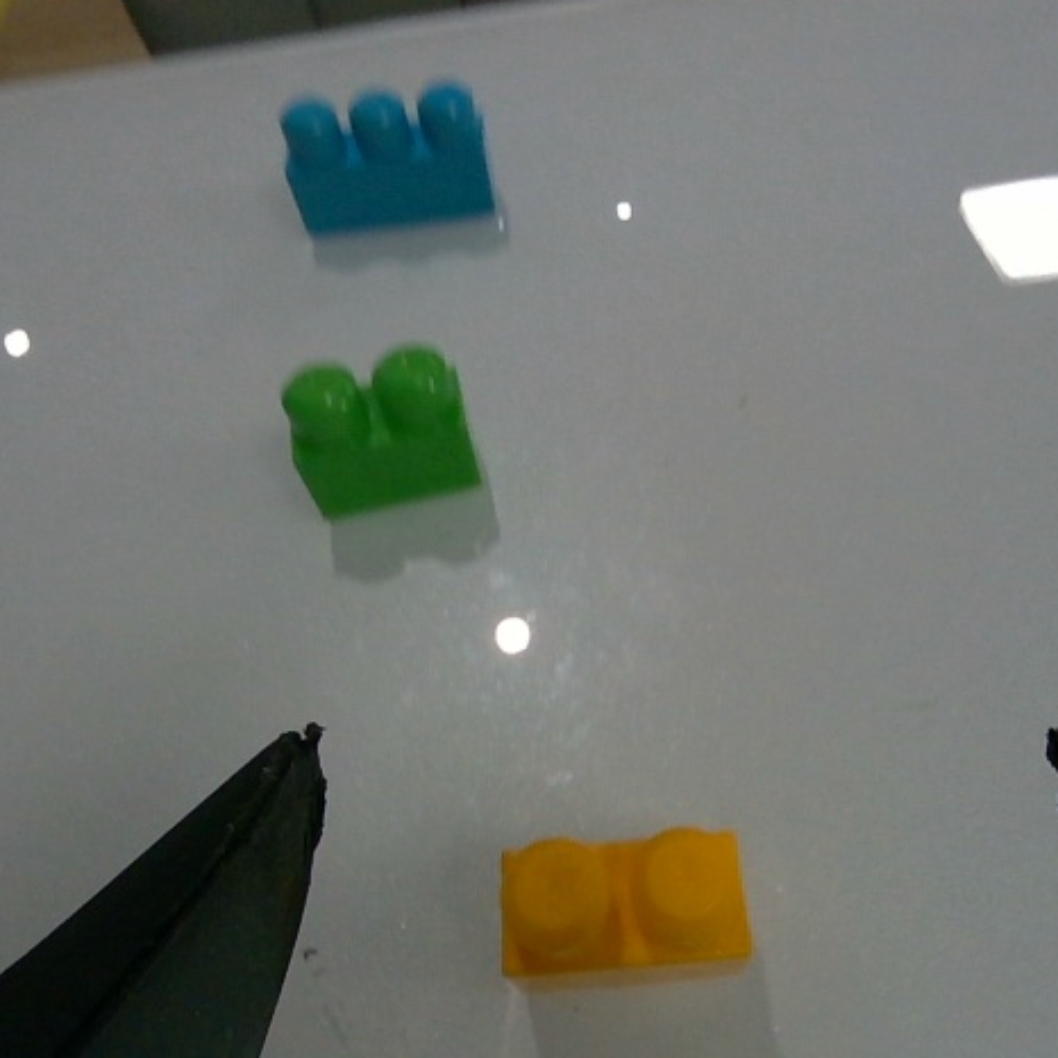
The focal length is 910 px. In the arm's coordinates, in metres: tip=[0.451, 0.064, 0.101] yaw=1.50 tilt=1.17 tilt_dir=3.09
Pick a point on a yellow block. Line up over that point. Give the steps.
Yellow block: pixel (627, 900)
Going straight down, the gripper lands at: (641, 978)
Offset right in the image ≈ -0.003 m
Offset up in the image ≈ 0.016 m
Image right, in the arm's axes = (cos(yaw), sin(yaw)) = (cos(1.50), sin(1.50)) = (0.071, 0.997)
Image up, in the arm's axes = (-sin(yaw), cos(yaw)) = (-0.997, 0.071)
Move = offset right · image right + offset up · image up = -0.003 · (0.071, 0.997) + 0.016 · (-0.997, 0.071) = (-0.016, -0.002) m
Goal = tip + move = (0.451, 0.064) + (-0.016, -0.002) = (0.435, 0.062) m
Length of the move = √((-0.016)² + (-0.002)²) = 0.016 m
Lined up before moving (within 0.02 m)? 0.016 < 0.02, so yes
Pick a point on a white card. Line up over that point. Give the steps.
White card: pixel (1040, 228)
Going straight down, the gripper lands at: (641, 978)
Offset right in the image ≈ 0.199 m
Offset up in the image ≈ 0.324 m
Image right, in the arm's axes = (cos(yaw), sin(yaw)) = (cos(1.50), sin(1.50)) = (0.071, 0.997)
Image up, in the arm's axes = (-sin(yaw), cos(yaw)) = (-0.997, 0.071)
Move = offset right · image right + offset up · image up = 0.199 · (0.071, 0.997) + 0.324 · (-0.997, 0.071) = (-0.309, 0.221) m
Goal = tip + move = (0.451, 0.064) + (-0.309, 0.221) = (0.142, 0.285) m
Length of the move = √((-0.309)² + 0.221²) = 0.380 m
Lined up before moving (within 0.02 m)? 0.380 ≥ 0.02, so no
